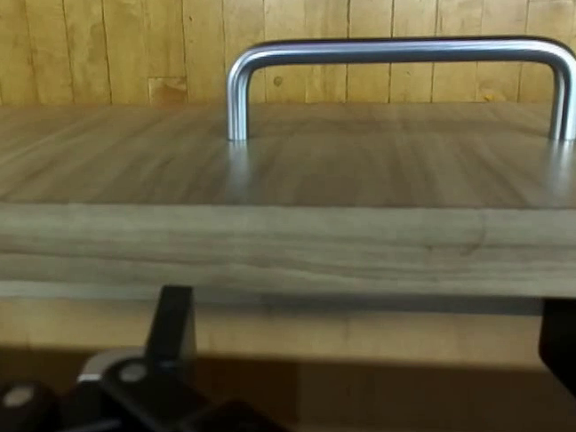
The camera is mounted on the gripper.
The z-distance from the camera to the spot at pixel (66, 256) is 14.7 centimeters.
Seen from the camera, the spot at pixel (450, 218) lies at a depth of 14.3 centimeters.
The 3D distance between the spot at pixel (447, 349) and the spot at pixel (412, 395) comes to 2.5 centimeters.
